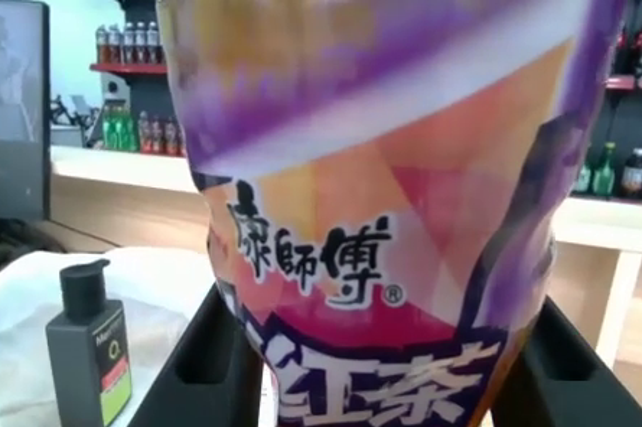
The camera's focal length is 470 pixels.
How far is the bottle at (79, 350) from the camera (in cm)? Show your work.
True size ≈ 6.3 cm
Edges: (49, 355), (127, 344)
Size in the image = √((127 - 49)² + (355 - 344)²) = 79 px
Depth = focal length · true size / size in the image = 470 · 6.3 / 79 = 37.5 cm
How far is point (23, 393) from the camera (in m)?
0.402
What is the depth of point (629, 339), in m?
0.509
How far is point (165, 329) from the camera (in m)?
0.504
